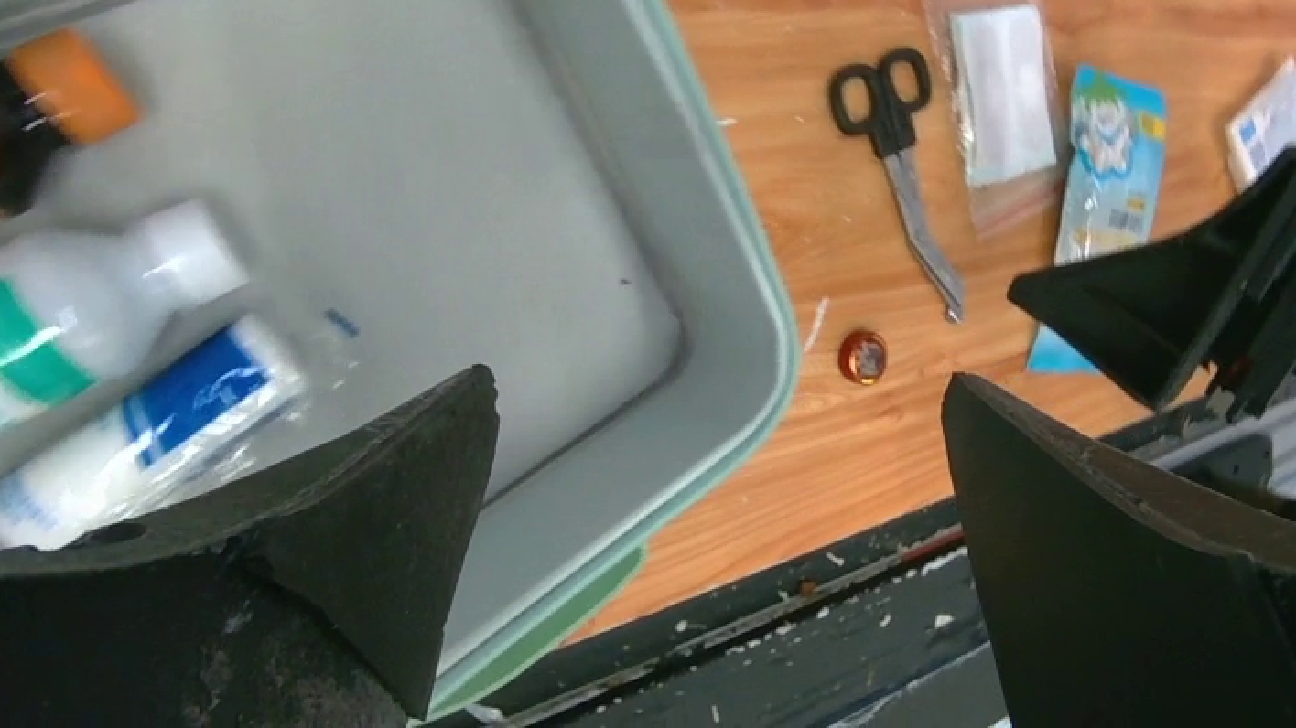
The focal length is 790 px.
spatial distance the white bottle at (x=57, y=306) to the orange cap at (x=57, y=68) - 0.062 m
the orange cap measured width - 0.019 m
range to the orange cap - 0.203 m
